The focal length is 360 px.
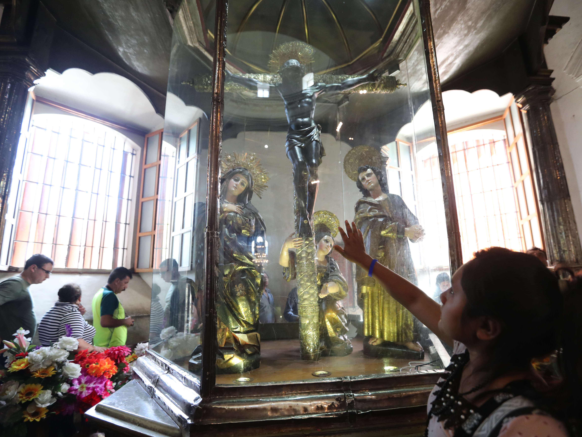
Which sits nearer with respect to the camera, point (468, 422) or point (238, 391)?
point (468, 422)

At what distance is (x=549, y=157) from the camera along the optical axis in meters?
3.60

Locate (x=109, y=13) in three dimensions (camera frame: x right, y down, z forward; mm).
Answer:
(-1465, -1654, 2953)

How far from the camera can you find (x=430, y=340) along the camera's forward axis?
1.81 meters

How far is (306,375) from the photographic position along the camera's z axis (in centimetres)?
148

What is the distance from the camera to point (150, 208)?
5.98 meters

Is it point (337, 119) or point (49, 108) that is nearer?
point (337, 119)

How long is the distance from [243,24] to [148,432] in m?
2.47

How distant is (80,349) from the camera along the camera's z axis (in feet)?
8.81

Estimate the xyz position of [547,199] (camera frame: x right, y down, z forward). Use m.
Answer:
(2.62, -0.19, 3.56)

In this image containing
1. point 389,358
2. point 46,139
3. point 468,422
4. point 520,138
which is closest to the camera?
point 468,422

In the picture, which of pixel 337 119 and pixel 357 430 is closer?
pixel 357 430

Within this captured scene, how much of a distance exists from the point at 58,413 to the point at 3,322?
164 centimetres

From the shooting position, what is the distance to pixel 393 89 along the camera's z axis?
242 cm

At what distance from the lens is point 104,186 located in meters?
6.10

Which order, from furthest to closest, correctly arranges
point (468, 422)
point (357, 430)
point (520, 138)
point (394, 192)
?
point (520, 138) → point (394, 192) → point (357, 430) → point (468, 422)

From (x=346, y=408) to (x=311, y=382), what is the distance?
5.9 inches

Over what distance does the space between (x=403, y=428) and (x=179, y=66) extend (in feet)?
7.59

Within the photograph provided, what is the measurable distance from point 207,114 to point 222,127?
15 centimetres

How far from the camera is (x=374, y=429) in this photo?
1.18 meters

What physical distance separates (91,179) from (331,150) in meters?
5.18

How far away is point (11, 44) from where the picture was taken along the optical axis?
2982 mm

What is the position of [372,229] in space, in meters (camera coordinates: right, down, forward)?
(0.50, 0.07, 2.20)
